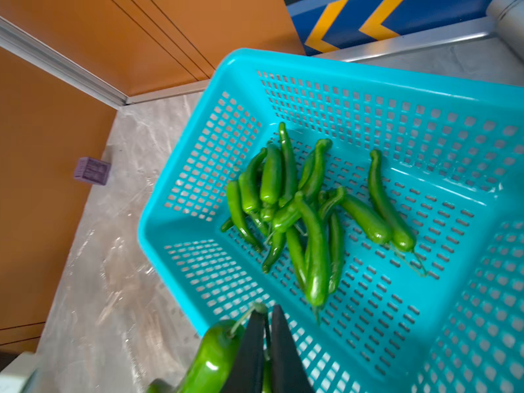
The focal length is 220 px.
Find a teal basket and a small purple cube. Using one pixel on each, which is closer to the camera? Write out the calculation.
Teal basket: pixel (483, 326), depth ≈ 14.9 cm
Small purple cube: pixel (93, 169), depth ≈ 56.5 cm
Comparison: 14.9 < 56.5
Answer: teal basket
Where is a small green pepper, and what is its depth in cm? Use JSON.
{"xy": [402, 240], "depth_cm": 20.6}
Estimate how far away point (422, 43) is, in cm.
27.9
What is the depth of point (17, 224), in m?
0.54
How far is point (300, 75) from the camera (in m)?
0.23
